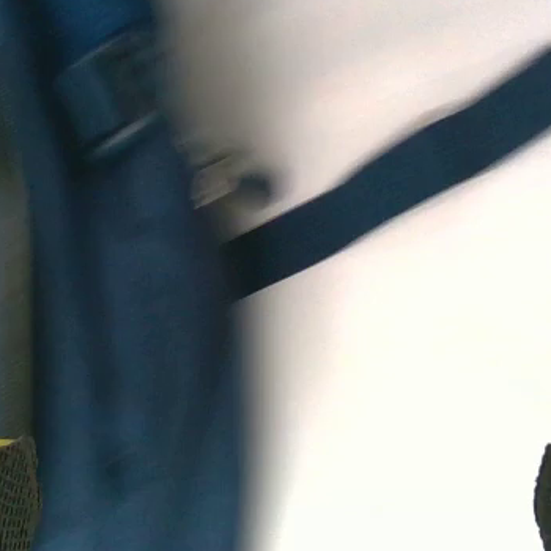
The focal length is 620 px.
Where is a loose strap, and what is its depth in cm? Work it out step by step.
Location: (408, 183)
Endpoints: (389, 149), (421, 202)
Size in pixels = √((421 - 389)² + (202 - 149)²) = 62 px
True size ≈ 2.3 cm
Depth = focal length · true size / size in pixels = 620 · 2.3 / 62 = 23.0 cm
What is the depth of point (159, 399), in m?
0.197
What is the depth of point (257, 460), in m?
0.250
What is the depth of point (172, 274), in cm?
20.2
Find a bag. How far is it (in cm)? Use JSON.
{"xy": [95, 348], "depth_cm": 19.0}
